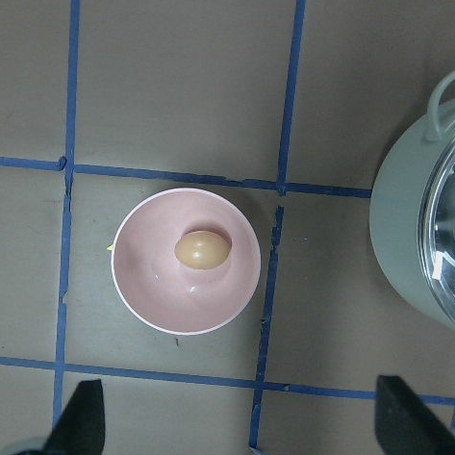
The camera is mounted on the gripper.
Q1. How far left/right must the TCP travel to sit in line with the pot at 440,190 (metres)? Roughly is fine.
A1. 0.19 metres right

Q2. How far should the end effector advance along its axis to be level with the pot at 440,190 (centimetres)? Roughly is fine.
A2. ~22 centimetres

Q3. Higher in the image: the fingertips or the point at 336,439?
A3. the fingertips

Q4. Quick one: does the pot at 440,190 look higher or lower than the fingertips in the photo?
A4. higher

